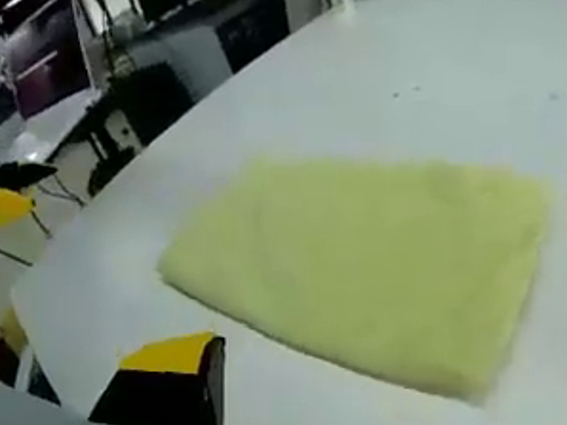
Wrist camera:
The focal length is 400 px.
What is the distance between the camera and pixel (352, 385)? Tell me briefly.
The distance from the camera to pixel (352, 385) is 27 centimetres.

What is the distance between the camera and pixel (529, 244)? Tell me briefly.
The distance from the camera to pixel (529, 244) is 28 centimetres.

What is the distance between the camera and pixel (271, 267)? Tell me briefly.
The distance from the camera to pixel (271, 267) is 40 centimetres.

What is the distance between the camera and pixel (446, 20)? Tell me briefly.
The distance from the camera to pixel (446, 20) is 75 centimetres.

What is the distance between the camera and pixel (489, 378)? Tell me briefly.
The distance from the camera to pixel (489, 378) is 23 centimetres.

What is the distance between the camera and pixel (109, 265)? Tell me briefly.
The distance from the camera to pixel (109, 265) is 52 centimetres.

